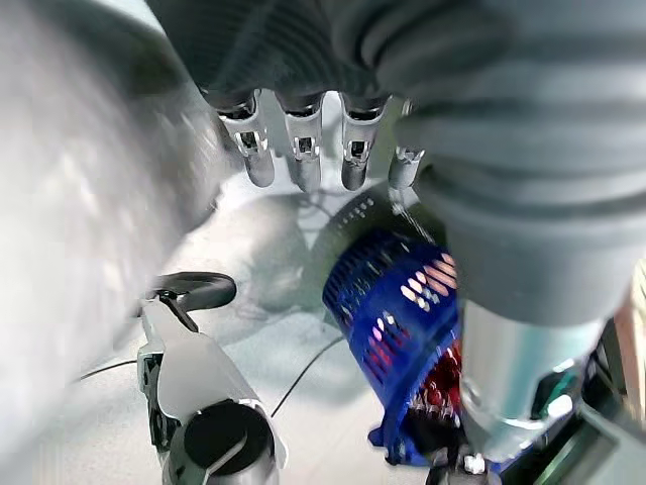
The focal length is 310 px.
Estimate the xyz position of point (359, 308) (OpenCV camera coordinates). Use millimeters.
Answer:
(49, 76, 512)

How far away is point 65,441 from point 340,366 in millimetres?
599

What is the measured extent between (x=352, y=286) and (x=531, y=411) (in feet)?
1.572

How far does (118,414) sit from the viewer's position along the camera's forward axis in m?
0.644

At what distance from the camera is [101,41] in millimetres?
97

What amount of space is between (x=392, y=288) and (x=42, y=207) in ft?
1.410

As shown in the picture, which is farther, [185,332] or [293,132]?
[185,332]

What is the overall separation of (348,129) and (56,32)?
99 millimetres

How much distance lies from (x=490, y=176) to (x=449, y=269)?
408 mm

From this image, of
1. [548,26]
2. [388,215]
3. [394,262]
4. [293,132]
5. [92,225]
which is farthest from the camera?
[388,215]

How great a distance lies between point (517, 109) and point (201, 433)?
0.312 meters

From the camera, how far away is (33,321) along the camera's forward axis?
0.092 m

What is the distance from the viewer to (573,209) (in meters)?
0.047

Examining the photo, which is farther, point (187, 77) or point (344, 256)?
point (344, 256)

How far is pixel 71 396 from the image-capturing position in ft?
1.926

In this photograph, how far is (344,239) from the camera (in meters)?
0.667

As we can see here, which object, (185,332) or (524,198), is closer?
(524,198)

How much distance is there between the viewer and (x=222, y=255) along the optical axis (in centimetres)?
59.1

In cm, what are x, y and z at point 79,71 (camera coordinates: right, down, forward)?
(-7.2, -5.5, 9.1)

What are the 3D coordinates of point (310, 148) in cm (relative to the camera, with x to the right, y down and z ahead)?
(-0.9, -5.3, 14.6)

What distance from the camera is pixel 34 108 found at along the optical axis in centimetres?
8.1

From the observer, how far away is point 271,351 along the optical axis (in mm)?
727

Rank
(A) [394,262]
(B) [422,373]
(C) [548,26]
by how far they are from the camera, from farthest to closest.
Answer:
1. (A) [394,262]
2. (B) [422,373]
3. (C) [548,26]
